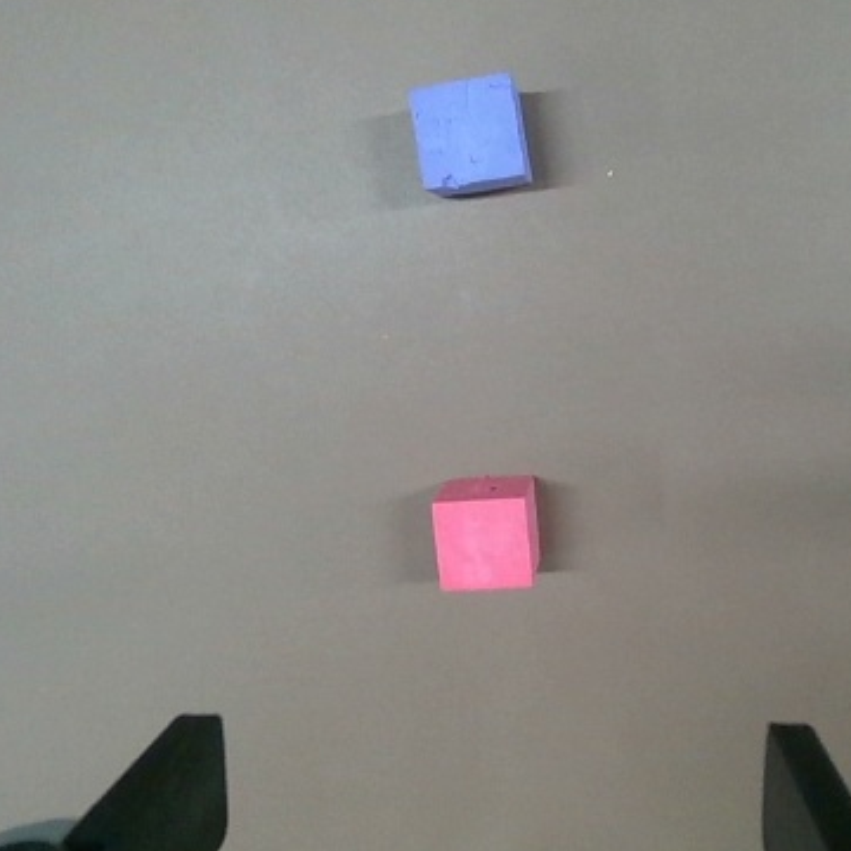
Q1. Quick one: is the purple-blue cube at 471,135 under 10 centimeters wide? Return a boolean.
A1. true

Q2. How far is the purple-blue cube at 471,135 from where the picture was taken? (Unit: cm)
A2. 53.2

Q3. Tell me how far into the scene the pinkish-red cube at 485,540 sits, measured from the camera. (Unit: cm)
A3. 57.2

